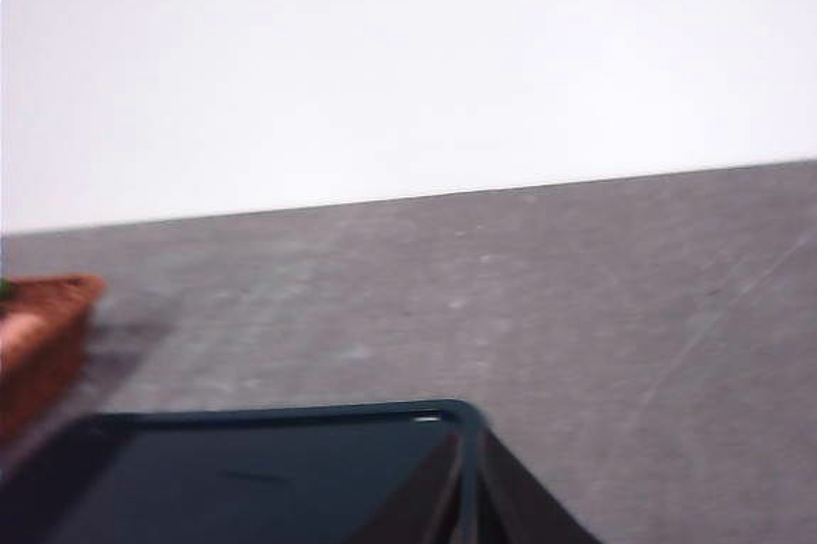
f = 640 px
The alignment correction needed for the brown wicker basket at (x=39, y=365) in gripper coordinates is 0.275 meters left and 0.119 meters down.
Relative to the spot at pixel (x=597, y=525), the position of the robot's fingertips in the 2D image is higher.
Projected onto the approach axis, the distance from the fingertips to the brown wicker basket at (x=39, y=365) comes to 0.266 meters.
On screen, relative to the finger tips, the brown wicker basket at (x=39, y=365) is higher.
